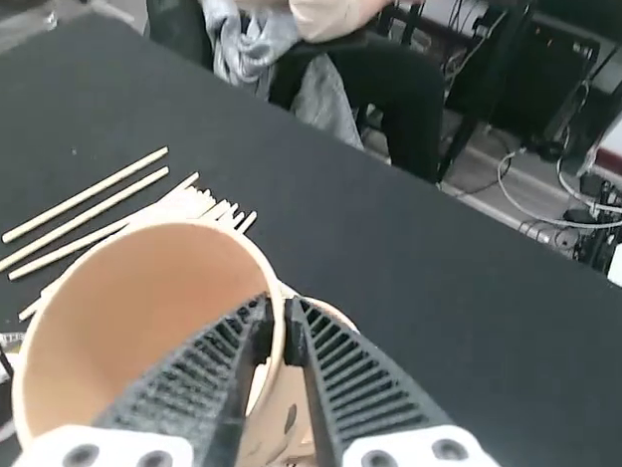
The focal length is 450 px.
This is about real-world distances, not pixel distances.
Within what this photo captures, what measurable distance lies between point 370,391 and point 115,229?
41.5 centimetres

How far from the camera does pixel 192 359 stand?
103mm

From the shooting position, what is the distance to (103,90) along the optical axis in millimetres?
569

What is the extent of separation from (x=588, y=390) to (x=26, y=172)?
59.3 centimetres

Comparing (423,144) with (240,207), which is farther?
(423,144)

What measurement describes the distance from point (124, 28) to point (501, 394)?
2.167ft

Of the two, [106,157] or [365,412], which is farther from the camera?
[106,157]

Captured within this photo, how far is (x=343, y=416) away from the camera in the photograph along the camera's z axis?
0.293 ft

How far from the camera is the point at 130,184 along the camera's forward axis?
489 millimetres

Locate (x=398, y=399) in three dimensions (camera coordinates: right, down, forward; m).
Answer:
(0.018, 0.035, 0.093)

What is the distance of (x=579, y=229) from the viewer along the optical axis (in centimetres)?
129.8

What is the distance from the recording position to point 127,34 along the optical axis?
63.8 centimetres

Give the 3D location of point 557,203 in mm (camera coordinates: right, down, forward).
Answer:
(794, -96, 1429)

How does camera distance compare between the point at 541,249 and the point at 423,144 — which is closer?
the point at 541,249

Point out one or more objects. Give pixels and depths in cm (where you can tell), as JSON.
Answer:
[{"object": "seated person", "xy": [373, 66], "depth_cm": 99.1}, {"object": "cup", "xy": [115, 315]}]

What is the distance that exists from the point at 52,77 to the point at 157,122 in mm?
159

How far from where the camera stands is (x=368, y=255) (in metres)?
0.461

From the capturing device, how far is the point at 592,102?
1414mm
